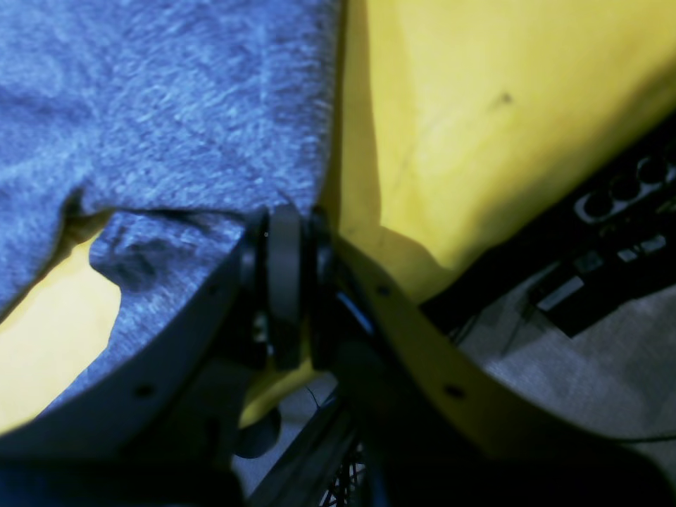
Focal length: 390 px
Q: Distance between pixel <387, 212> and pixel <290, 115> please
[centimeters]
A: Approximately 4 centimetres.
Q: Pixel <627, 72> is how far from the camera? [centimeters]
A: 10 centimetres or so.
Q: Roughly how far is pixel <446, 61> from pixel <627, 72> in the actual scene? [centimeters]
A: roughly 5 centimetres
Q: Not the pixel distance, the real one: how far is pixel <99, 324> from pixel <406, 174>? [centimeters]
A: I get 15 centimetres.
